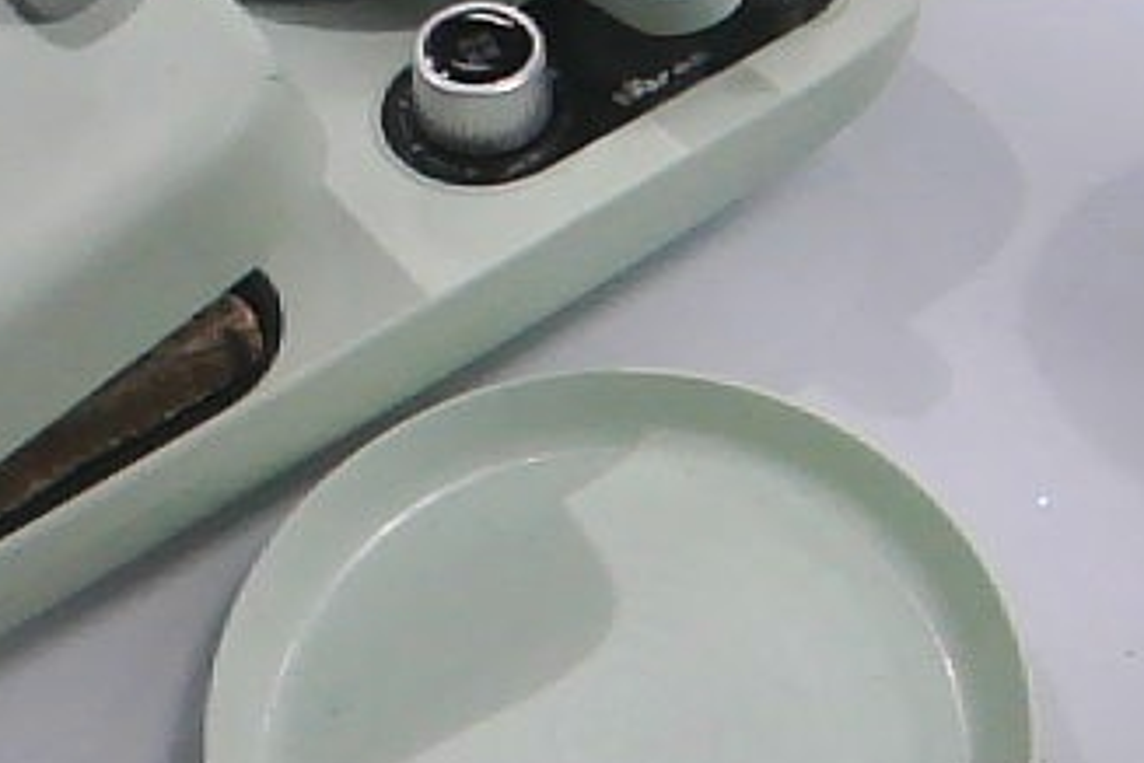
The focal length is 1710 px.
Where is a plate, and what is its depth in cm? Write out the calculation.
Position in the image: (578, 600)
Edges: (227, 619), (1026, 715)
Apparent size = √((1026 − 227)² + (715 − 619)²) = 805 px
True size ≈ 18.2 cm
Depth = focal length × true size / apparent size = 1710 × 18.2 / 805 = 38.7 cm
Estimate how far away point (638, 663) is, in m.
0.403
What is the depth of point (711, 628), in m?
0.408
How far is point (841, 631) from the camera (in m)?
0.407
